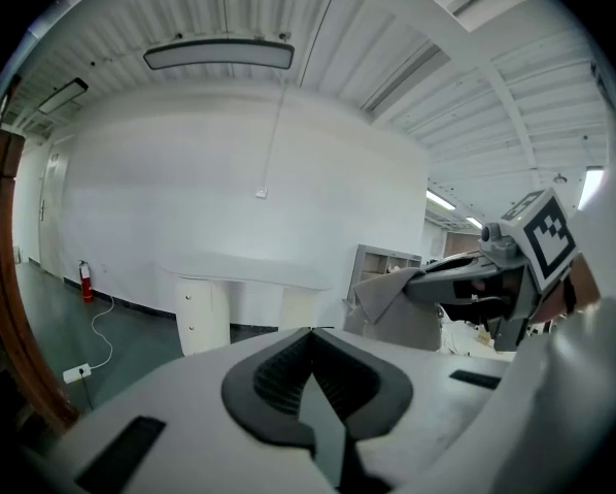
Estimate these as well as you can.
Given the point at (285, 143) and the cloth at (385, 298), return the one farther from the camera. The point at (285, 143).
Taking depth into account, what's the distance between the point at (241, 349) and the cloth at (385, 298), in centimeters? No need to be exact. 16 centimeters.
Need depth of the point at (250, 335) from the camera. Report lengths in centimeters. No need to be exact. 135 centimeters.
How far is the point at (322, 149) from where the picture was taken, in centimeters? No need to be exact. 135 centimeters.
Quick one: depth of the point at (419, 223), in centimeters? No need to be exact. 172 centimeters.
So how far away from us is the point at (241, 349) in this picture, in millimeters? 74 millimeters.
